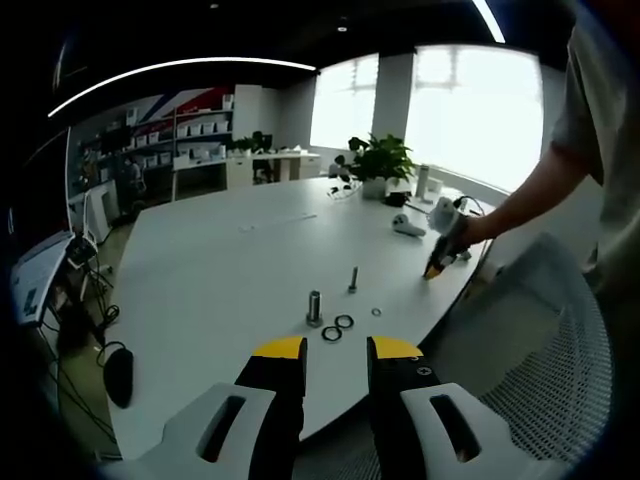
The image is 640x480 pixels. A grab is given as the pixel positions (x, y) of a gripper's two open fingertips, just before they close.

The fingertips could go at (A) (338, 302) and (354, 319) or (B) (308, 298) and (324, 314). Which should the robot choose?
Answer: B

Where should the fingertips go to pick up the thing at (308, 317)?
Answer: [[306, 300], [323, 314]]

